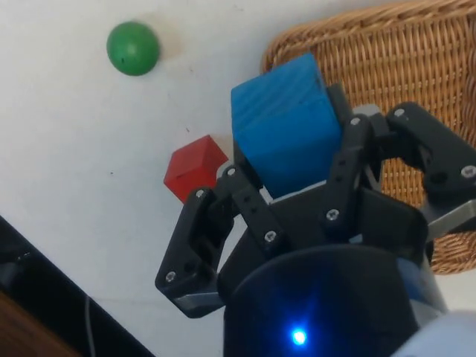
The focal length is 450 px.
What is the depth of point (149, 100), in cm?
44.6
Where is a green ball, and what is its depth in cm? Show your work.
Position in the image: (132, 48)
Edge pixels: (107, 55), (158, 42)
Apparent size = √((158 - 107)² + (55 - 42)²) = 53 px
Actual size ≈ 4.3 cm
Depth = focal length · actual size / apparent size = 450 · 4.3 / 53 = 36.5 cm
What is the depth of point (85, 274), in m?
0.656
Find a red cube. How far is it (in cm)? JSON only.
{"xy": [194, 167], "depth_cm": 43.6}
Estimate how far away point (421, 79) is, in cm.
38.6
